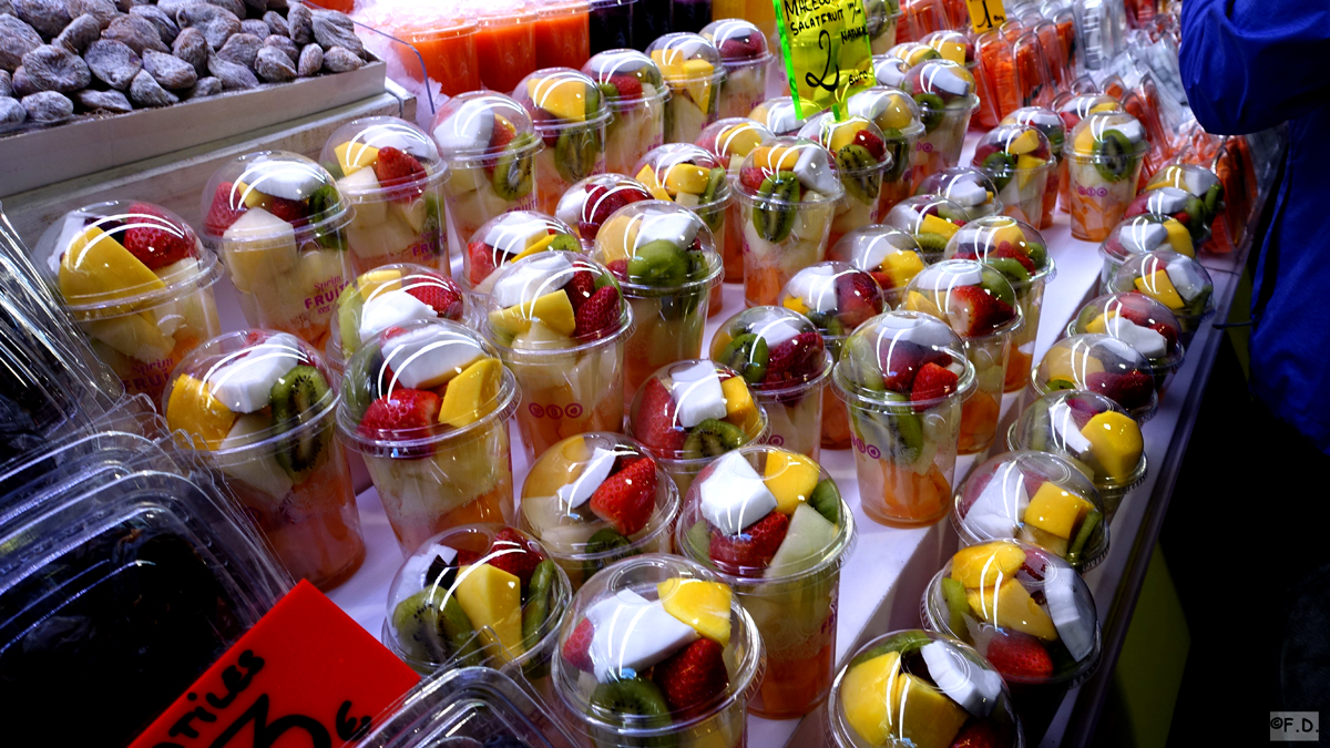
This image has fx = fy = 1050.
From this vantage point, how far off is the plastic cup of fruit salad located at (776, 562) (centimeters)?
Approximately 50.5 centimeters.
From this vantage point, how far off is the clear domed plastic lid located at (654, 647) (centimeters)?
Approximately 43.6 centimeters.
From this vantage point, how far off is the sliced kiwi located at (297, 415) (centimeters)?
Approximately 53.6 centimeters.
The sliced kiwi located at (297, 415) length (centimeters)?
5.9 centimeters or so.
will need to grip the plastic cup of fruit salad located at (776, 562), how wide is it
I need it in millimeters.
About 84 millimeters.
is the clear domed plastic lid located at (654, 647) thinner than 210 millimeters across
Yes
